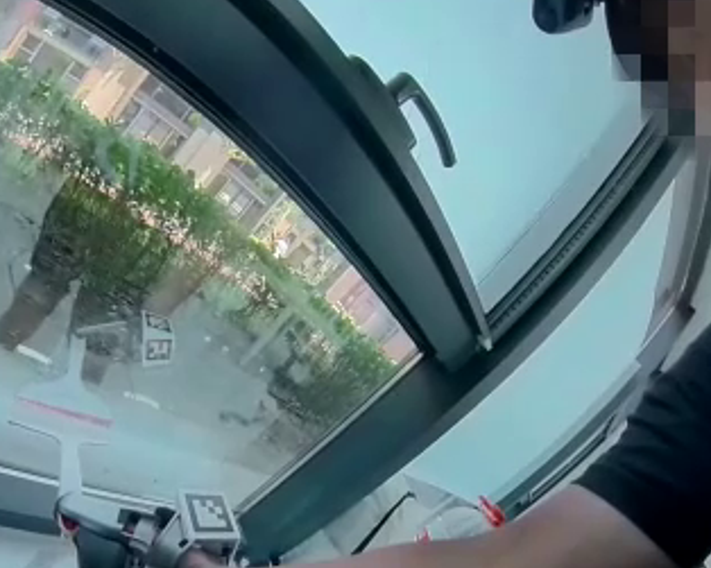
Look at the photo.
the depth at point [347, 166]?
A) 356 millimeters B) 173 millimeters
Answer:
A
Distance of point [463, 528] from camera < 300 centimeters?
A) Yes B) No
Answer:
A
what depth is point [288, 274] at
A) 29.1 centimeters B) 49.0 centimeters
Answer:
B
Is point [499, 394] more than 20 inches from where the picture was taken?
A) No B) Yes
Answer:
B
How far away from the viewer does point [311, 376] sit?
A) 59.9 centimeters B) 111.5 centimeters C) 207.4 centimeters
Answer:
A
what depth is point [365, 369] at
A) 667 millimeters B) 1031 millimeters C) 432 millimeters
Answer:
A
